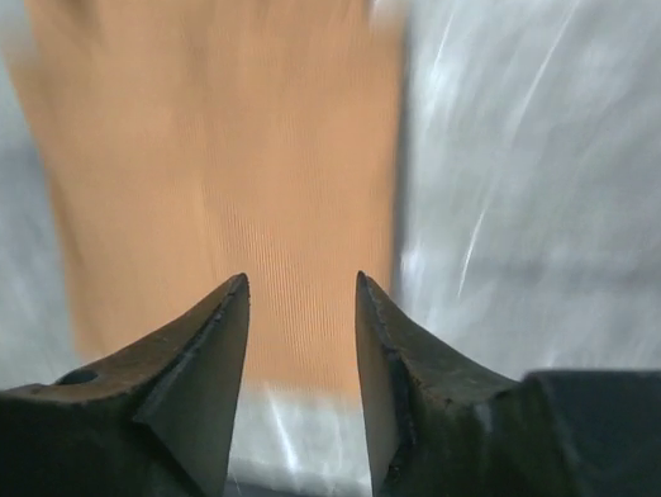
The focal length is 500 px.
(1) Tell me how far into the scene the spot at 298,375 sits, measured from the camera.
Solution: 26.8 centimetres
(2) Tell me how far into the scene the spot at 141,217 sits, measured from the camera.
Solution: 27.8 centimetres
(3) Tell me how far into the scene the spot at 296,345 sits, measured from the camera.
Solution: 26.4 centimetres
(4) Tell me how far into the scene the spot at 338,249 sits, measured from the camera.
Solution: 24.4 centimetres
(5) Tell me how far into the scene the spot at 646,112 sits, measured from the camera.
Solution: 19.1 centimetres
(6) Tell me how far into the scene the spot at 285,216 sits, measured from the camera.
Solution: 24.9 centimetres
